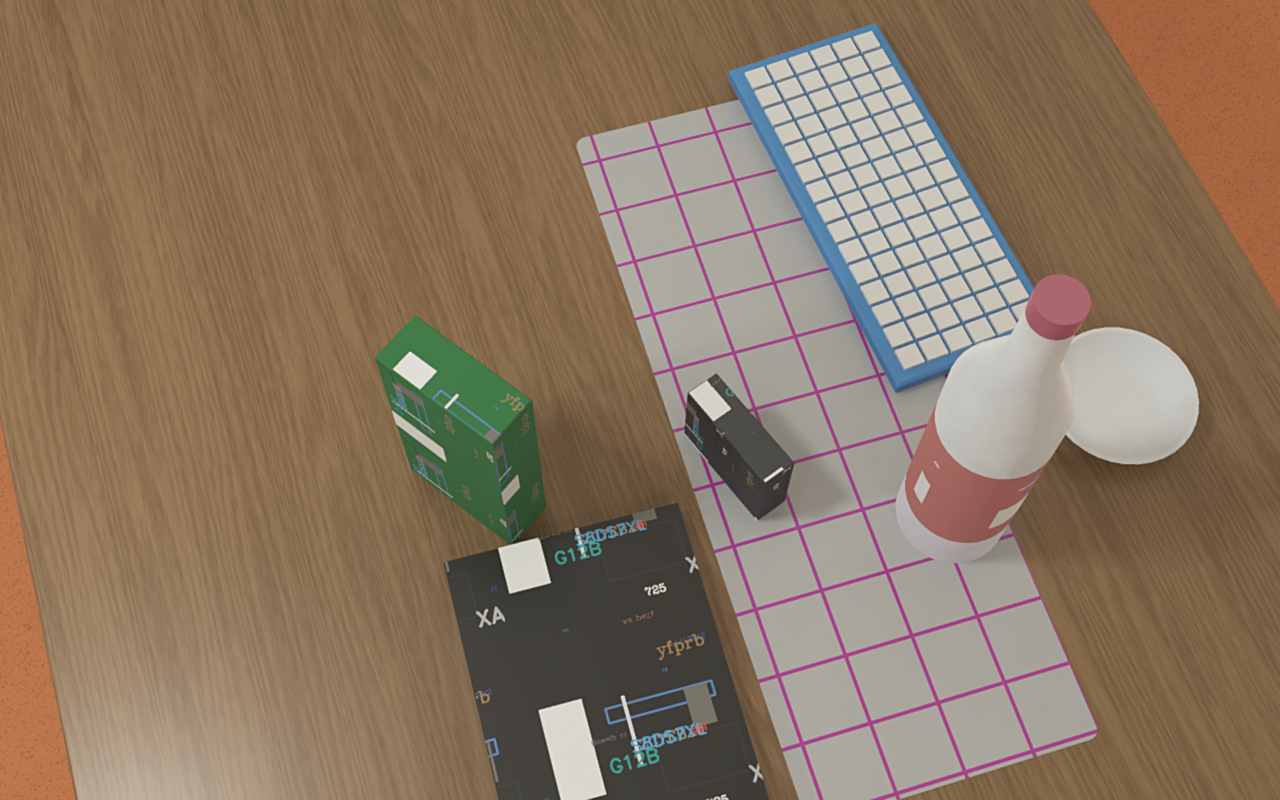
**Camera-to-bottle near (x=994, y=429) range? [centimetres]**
It's roughly 86.5 centimeters from the lens.

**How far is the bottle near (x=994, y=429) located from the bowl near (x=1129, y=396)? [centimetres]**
Best guess: 27.4 centimeters.

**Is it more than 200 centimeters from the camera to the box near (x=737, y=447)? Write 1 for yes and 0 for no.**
0

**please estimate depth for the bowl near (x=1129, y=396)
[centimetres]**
It's 109.3 centimeters away.

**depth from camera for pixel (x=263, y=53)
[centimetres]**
Depth: 122.4 centimeters.

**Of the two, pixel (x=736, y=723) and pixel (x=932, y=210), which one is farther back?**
Pixel (x=932, y=210), it's more distant.

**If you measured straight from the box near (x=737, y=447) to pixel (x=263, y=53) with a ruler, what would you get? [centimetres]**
~53.0 centimeters

